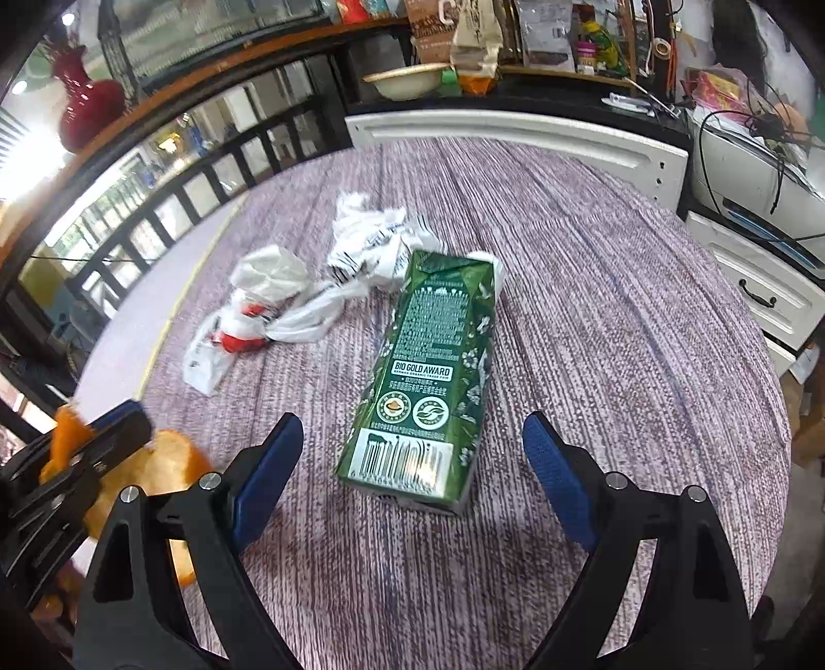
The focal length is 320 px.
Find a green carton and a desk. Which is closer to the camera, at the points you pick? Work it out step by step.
Green carton: pixel (431, 371), depth ≈ 11.5 cm
Desk: pixel (619, 320), depth ≈ 16.6 cm
Depths: 11.5 < 16.6
Closer: green carton
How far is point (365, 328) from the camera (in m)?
0.20
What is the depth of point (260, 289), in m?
0.20
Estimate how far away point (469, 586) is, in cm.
10.2
